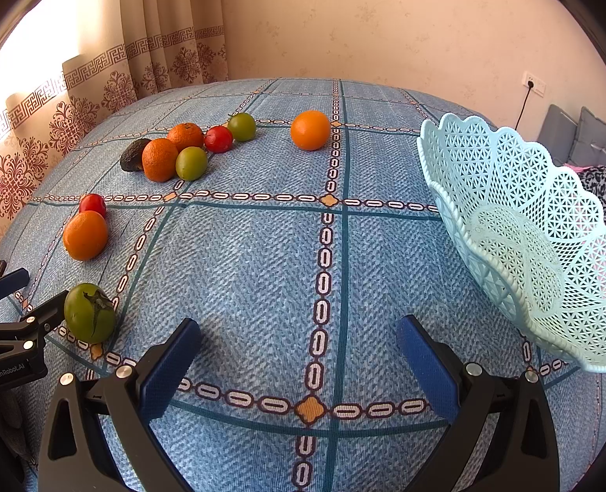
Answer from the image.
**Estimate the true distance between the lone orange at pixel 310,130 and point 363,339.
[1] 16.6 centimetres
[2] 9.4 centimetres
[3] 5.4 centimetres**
1

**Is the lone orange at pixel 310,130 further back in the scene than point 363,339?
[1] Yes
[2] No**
1

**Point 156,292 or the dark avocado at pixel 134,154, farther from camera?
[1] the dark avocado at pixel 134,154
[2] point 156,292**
1

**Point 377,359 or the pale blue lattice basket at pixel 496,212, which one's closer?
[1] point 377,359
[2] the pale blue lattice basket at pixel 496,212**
1

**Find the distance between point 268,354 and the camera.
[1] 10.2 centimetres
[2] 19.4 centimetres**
1

